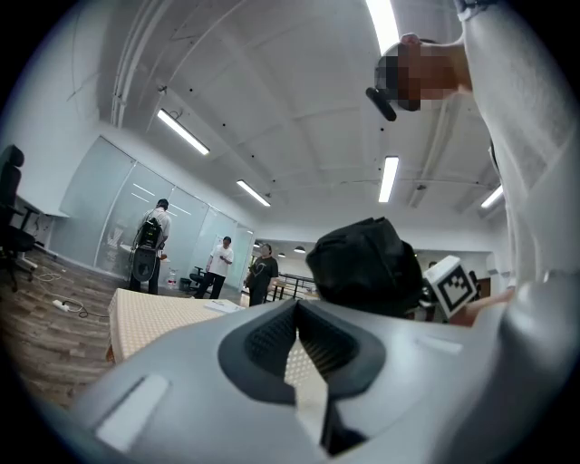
The photo places the spot at (x=303, y=241) at a depth of 4.22m.
Measured from the camera, the spot at (x=174, y=186) is 2.53m away.
Going straight from the spot at (x=174, y=186) to the spot at (x=210, y=212) covers 1.17m.
Measured from the camera, the spot at (x=227, y=249) is 2.79m away.
The spot at (x=245, y=206) sits 4.58m from the camera.
The spot at (x=227, y=227) sits 3.98m from the camera.
